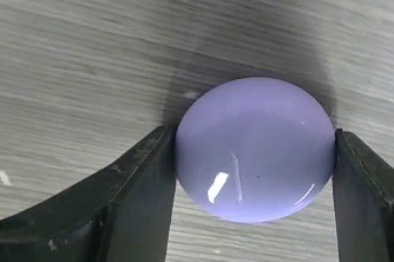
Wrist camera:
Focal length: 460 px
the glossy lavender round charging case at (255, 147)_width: 4.6 centimetres
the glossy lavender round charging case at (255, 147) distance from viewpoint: 12.7 centimetres
